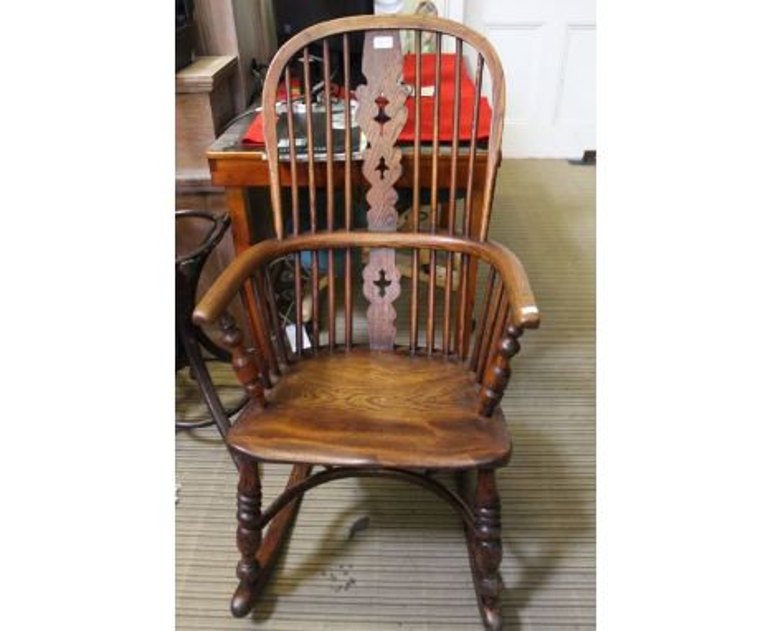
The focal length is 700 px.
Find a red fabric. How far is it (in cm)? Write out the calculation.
Pixel: (426, 103)
Opposite edges: (248, 129), (486, 99)
Size in pixels = √((486 - 248)² + (129 - 99)²) = 240 px
Actual size ≈ 60.4 cm
Depth = focal length × actual size / size in pixels = 700 × 60.4 / 240 = 176.2 cm
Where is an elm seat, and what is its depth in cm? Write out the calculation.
Pixel: (374, 415)
Opposite edges: (241, 415), (502, 418)
Size in pixels = √((502 - 241)² + (418 - 415)²) = 261 px
Actual size ≈ 48.4 cm
Depth = focal length × actual size / size in pixels = 700 × 48.4 / 261 = 129.8 cm
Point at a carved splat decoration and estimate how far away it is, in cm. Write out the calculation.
Pixel: (380, 174)
Opposite edges: (380, 349), (384, 32)
Size in pixels = √((384 - 380)² + (349 - 32)²) = 317 px
Actual size ≈ 64.8 cm
Depth = focal length × actual size / size in pixels = 700 × 64.8 / 317 = 143.1 cm
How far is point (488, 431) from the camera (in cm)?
126.1
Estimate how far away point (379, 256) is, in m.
1.501
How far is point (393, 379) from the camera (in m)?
1.426
